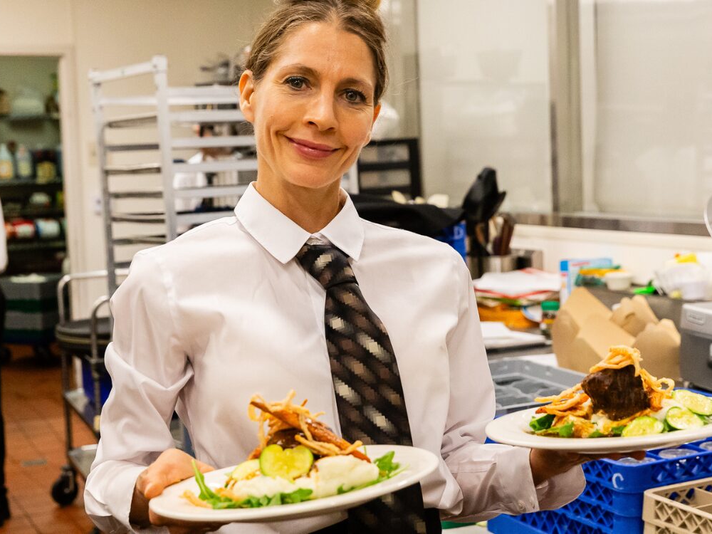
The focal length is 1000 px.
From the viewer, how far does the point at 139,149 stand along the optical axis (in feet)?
13.6

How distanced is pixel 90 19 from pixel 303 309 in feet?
24.0

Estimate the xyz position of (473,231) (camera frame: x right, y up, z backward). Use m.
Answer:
(0.51, 0.16, -4.32)

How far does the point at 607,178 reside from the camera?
14.3 feet

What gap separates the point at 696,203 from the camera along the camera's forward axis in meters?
3.85

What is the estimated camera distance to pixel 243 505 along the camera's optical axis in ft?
3.40

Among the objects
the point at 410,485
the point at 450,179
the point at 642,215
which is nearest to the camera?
the point at 410,485

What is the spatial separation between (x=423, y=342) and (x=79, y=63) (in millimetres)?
7296

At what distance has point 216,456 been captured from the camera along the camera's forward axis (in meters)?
1.27

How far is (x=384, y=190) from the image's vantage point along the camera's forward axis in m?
5.44

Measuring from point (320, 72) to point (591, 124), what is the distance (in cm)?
335

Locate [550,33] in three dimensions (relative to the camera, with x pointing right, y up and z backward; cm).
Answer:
(86, 104, -444)

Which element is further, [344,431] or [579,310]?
[579,310]

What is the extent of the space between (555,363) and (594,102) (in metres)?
1.98

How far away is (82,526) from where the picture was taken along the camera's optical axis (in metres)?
4.51

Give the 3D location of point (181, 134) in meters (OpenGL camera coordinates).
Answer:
(-1.34, 1.02, -7.77)

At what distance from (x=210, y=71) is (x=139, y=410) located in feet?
15.3

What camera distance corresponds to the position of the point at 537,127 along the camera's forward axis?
481 centimetres

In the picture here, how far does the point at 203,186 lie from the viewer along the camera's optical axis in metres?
3.63

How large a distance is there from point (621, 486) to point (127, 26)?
7249 millimetres

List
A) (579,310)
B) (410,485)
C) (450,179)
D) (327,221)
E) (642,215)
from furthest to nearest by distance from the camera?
(450,179) → (642,215) → (579,310) → (327,221) → (410,485)

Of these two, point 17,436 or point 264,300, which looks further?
point 17,436
